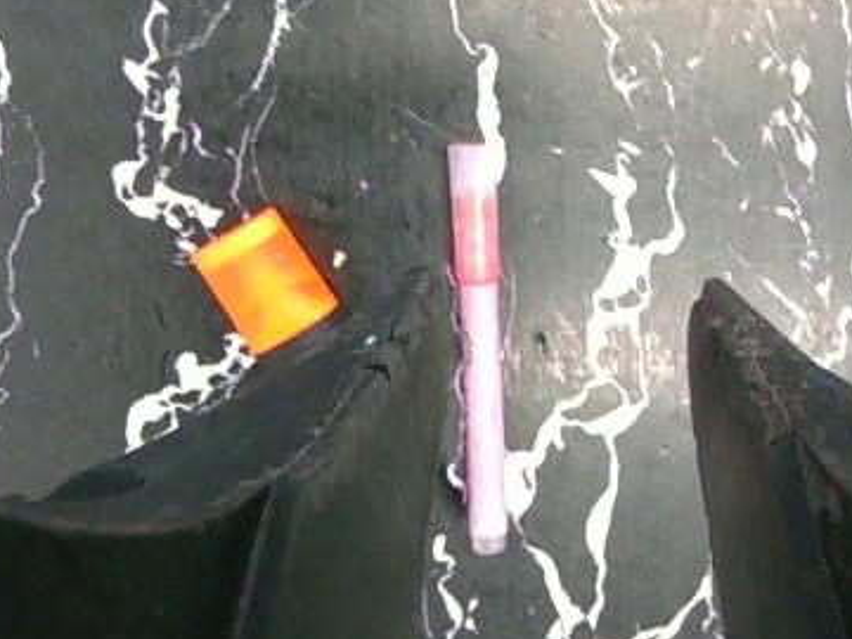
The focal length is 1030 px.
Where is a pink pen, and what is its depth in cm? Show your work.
Location: (476, 327)
Endpoints: (472, 143), (483, 554)
Apparent span = √((483 - 472)² + (554 - 143)²) = 411 px
Actual span ≈ 12.1 cm
Depth = focal length × actual span / apparent span = 1030 × 12.1 / 411 = 30.3 cm
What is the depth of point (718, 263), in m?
0.304
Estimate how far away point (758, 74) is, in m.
0.298
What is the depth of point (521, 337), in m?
0.300
